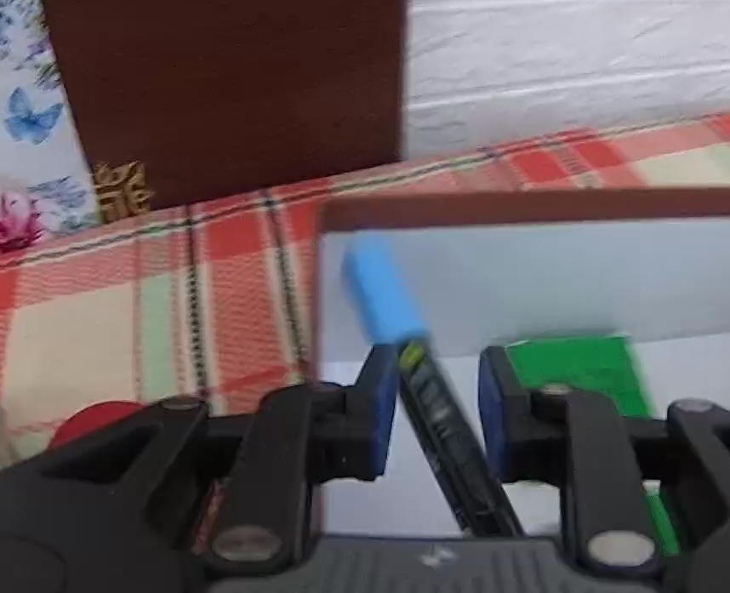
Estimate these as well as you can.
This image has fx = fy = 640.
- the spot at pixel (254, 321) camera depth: 12 inches
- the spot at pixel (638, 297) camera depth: 11 inches
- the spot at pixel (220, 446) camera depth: 4 inches
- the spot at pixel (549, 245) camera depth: 10 inches
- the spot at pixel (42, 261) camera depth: 14 inches
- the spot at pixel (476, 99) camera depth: 17 inches
